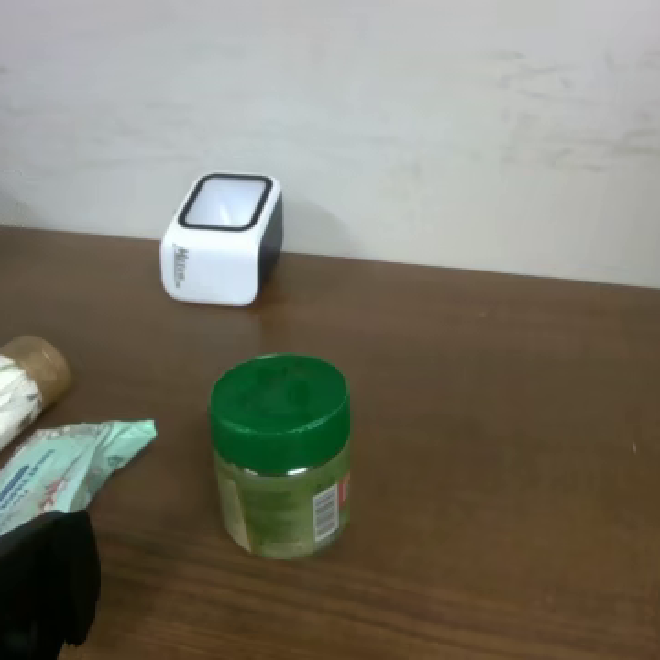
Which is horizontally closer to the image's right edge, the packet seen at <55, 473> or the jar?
The jar
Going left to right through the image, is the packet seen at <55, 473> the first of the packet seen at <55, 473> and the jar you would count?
Yes
